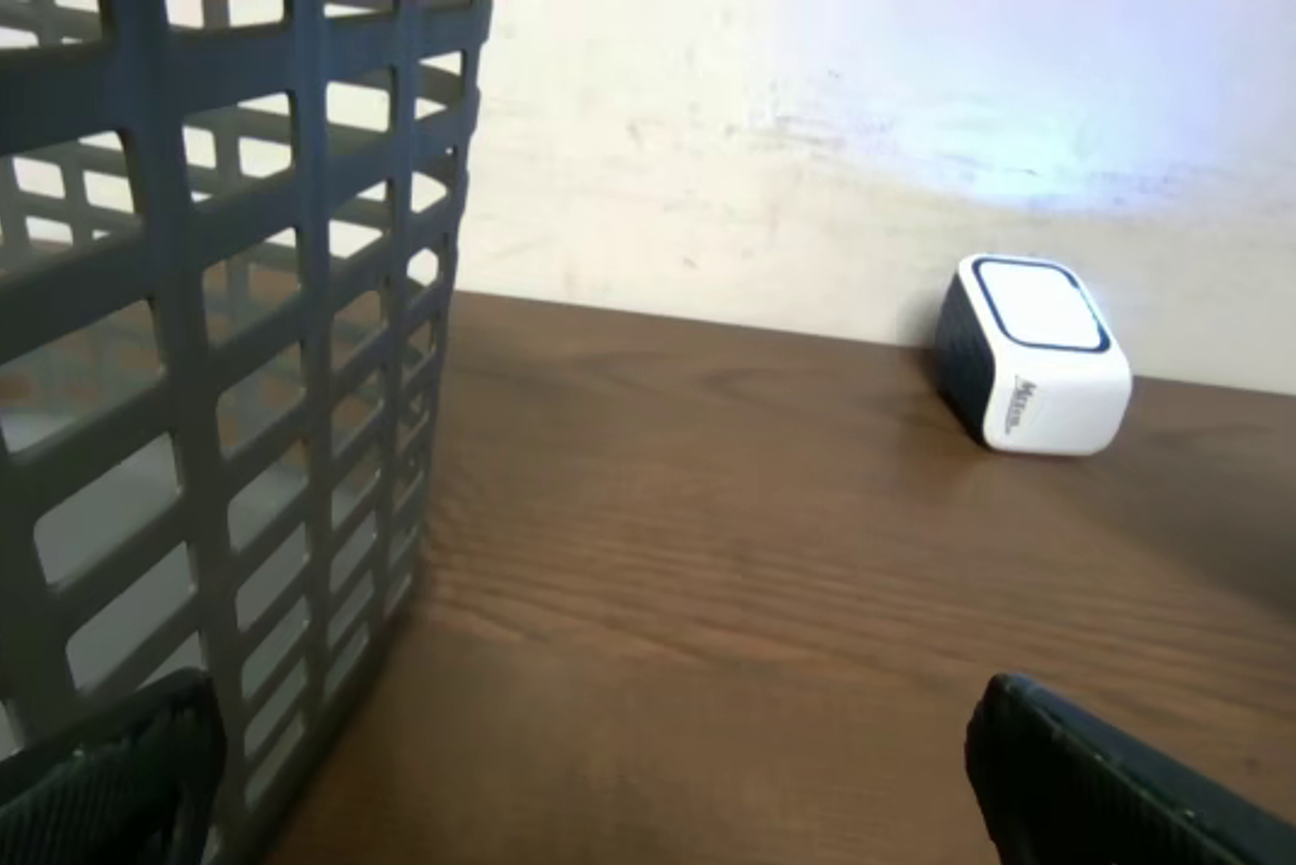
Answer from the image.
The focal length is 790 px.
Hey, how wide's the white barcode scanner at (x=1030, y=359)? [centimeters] 11.6 centimeters
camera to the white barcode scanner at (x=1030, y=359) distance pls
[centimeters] 45.5 centimeters
